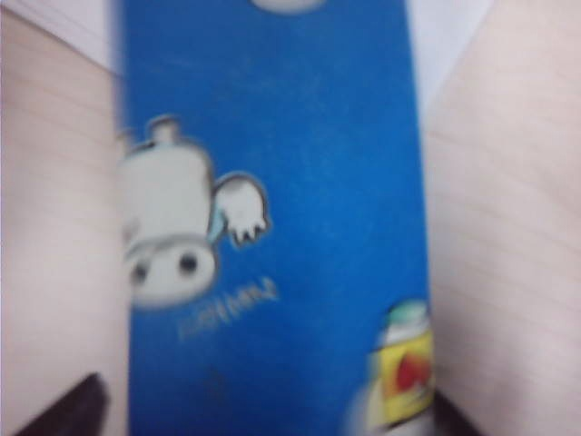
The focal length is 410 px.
ok so the spot at pixel (14, 302) and the spot at pixel (501, 61), which one is further away from the camera in this shot
(1) the spot at pixel (14, 302)
(2) the spot at pixel (501, 61)
1
What depth does the camera see the spot at pixel (556, 297) at?
(1) 15.1 centimeters
(2) 10.5 centimeters
2
Say which is nearer to the lens: the spot at pixel (25, 321) or the spot at pixel (475, 46).
(1) the spot at pixel (475, 46)
(2) the spot at pixel (25, 321)
1
At what distance from the camera does the spot at pixel (563, 167) appear?
(1) 10.6 centimeters
(2) 21.8 centimeters
1
